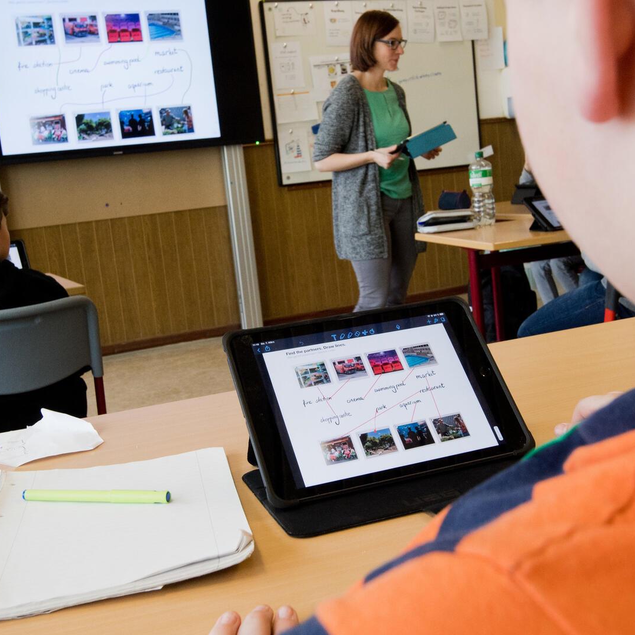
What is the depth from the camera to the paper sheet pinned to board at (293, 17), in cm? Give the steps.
Edges: (272, 18), (315, 18)
Physical size across the view ~ 25.8 cm
Apparent size = 315 - 272 = 43 px
Focal length ~ 790 px
Distance from the camera = focal length * physical size / apparent size = 790 * 25.8 / 43 = 474.0 cm
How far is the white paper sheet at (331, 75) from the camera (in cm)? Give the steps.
Edges: (323, 55), (323, 101)
Physical size across the view ~ 28.0 cm
Apparent size = 101 - 55 = 46 px
Distance from the camera = focal length * physical size / apparent size = 790 * 28.0 / 46 = 480.9 cm
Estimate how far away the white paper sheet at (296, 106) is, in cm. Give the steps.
Edges: (275, 109), (316, 105)
Physical size across the view ~ 25.4 cm
Apparent size = sqrt((316 - 275)**2 + (109 - 105)**2) = 41 px
Distance from the camera = focal length * physical size / apparent size = 790 * 25.4 / 41 = 489.4 cm
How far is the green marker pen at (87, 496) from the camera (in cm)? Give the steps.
Edges: (22, 496), (170, 496)
Physical size across the view ~ 15.9 cm
Apparent size = 170 - 22 = 148 px
Distance from the camera = focal length * physical size / apparent size = 790 * 15.9 / 148 = 84.9 cm
